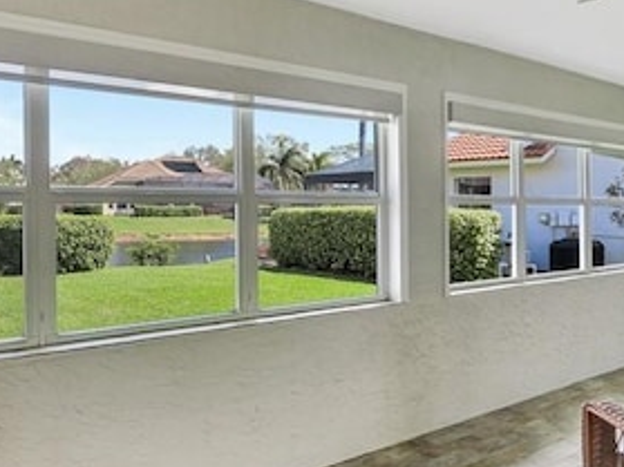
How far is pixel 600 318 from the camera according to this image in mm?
4944

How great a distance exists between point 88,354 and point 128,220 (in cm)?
59

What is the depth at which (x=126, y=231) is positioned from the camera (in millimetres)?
2574

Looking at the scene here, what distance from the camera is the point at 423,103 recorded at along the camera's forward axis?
3.59 meters

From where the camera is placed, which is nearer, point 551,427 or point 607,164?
point 551,427

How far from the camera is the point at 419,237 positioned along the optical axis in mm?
3583

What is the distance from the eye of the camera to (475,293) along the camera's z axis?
393cm

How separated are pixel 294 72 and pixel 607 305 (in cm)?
347

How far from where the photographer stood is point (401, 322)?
11.5ft

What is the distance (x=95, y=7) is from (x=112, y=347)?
1393 millimetres

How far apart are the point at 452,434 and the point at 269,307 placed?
146 cm

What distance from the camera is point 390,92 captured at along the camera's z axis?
339 cm

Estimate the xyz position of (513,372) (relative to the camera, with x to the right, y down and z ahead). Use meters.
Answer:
(1.34, 0.93, 4.21)

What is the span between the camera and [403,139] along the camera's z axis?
347 cm

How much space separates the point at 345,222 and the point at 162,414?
1.47m

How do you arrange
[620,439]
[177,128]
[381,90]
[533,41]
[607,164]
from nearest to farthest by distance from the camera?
[620,439] < [177,128] < [381,90] < [533,41] < [607,164]

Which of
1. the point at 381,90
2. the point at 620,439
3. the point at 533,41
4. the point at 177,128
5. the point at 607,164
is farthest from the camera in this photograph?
the point at 607,164

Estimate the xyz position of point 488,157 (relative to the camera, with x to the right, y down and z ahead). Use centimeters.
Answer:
(122, -54, 426)

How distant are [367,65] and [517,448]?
229cm

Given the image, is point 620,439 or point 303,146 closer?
point 620,439

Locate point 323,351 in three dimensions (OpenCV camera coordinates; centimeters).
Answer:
(5, 61, 314)

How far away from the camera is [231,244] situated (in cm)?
293

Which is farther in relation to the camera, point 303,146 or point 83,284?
point 303,146
